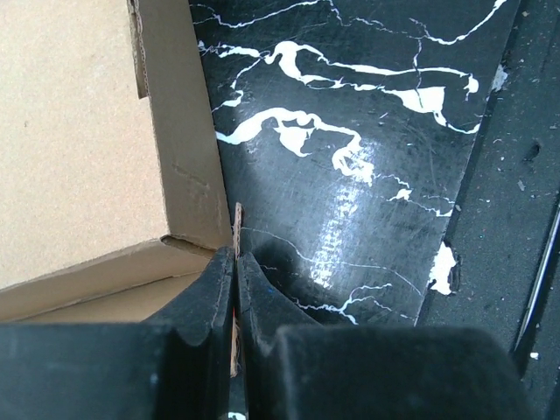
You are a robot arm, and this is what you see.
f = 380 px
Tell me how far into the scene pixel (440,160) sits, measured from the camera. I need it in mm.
171 millimeters, roughly.
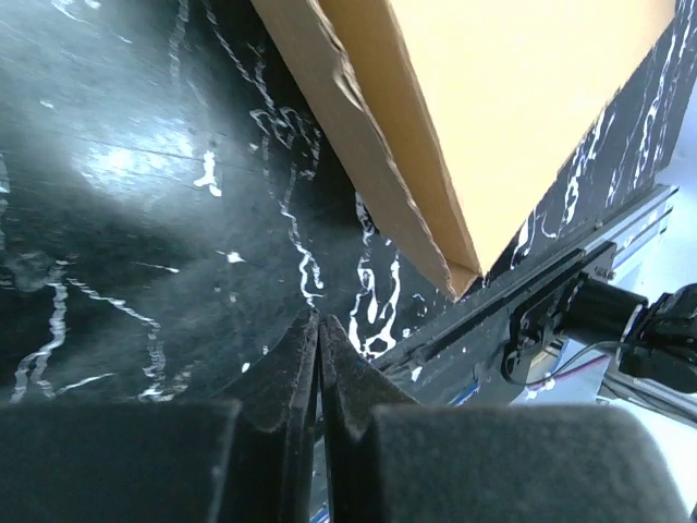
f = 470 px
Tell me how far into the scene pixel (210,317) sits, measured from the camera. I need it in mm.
185 millimeters, roughly.
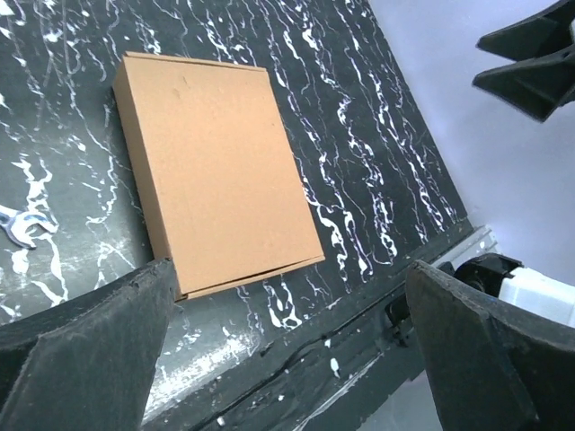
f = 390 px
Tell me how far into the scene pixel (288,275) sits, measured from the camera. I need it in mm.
510 millimeters, roughly.
